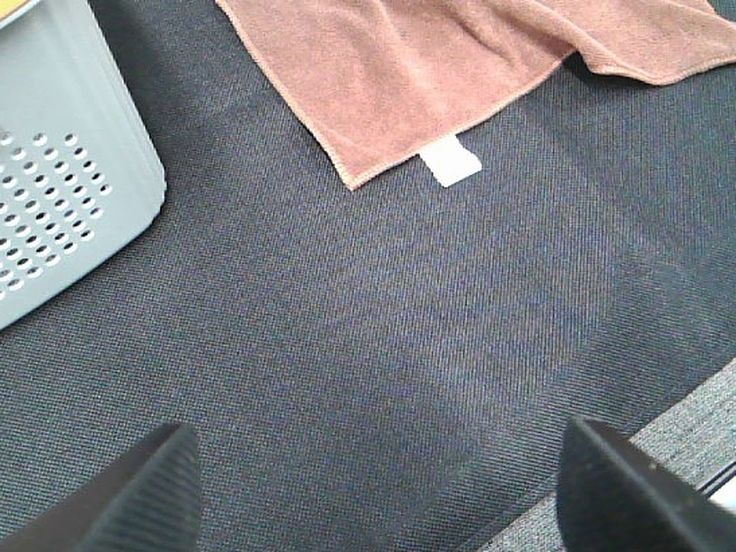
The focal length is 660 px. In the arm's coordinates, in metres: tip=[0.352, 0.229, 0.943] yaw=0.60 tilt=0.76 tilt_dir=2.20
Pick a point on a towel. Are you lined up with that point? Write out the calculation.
Towel: at (489, 62)
Spot straight below the gripper: (375, 533)
Error right in the image: about 0.071 m
Error up in the image: about 0.291 m
Image right, in the arm's axes = (cos(yaw), sin(yaw)) = (cos(0.60), sin(0.60)) = (0.825, 0.565)
Image up, in the arm's axes = (-sin(yaw), cos(yaw)) = (-0.565, 0.825)
Move = error right * image right + error up * image up = 0.071 * (0.825, 0.565) + 0.291 * (-0.565, 0.825) = (-0.106, 0.280) m
Goal = tip + move = (0.352, 0.229) + (-0.106, 0.280) = (0.246, 0.509) m
Length of the move = sqrt((-0.106)^2 + 0.280^2) = 0.299 m
Lined up (within 0.02 m)? 0.299 >= 0.02, so no
